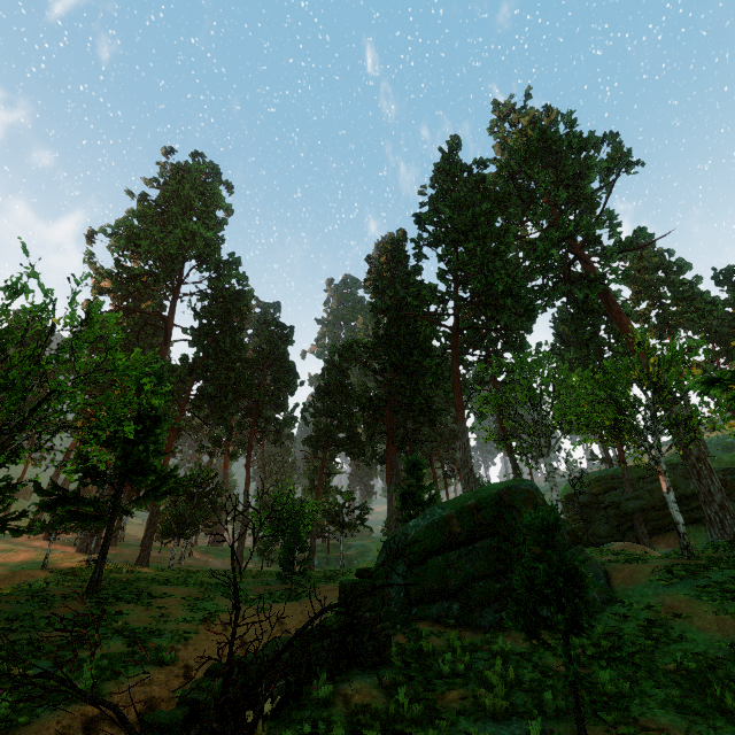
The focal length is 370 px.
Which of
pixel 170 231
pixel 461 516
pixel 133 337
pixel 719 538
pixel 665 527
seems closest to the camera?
pixel 461 516

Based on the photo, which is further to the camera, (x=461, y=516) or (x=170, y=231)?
(x=170, y=231)

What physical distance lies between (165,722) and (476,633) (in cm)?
1091

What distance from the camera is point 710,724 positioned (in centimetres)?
658

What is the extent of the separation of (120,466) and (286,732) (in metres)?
15.7

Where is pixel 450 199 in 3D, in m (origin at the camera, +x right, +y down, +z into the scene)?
(8.60, -17.37, 37.94)

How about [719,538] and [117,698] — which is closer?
[117,698]

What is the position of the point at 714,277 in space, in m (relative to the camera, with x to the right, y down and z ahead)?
(45.26, -11.74, 47.88)

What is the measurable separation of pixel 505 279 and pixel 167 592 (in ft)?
114

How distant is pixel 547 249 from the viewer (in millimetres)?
34250

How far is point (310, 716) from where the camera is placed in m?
6.84

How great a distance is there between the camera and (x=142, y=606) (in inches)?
623

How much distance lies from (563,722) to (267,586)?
1871 centimetres

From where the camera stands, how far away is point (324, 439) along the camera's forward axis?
39.6 metres

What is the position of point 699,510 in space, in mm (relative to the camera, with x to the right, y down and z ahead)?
(30137, 12961, 33312)

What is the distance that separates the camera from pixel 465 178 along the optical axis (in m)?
42.6

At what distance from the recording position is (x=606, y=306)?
32.8 m

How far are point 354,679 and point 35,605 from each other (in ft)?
47.9

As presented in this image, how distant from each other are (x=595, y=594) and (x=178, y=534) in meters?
32.0

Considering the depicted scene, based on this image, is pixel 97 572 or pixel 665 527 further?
pixel 665 527

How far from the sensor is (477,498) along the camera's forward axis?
1441 centimetres

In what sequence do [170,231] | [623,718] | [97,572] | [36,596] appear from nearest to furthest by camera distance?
[623,718] → [36,596] → [97,572] → [170,231]

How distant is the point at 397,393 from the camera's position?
33.6 m
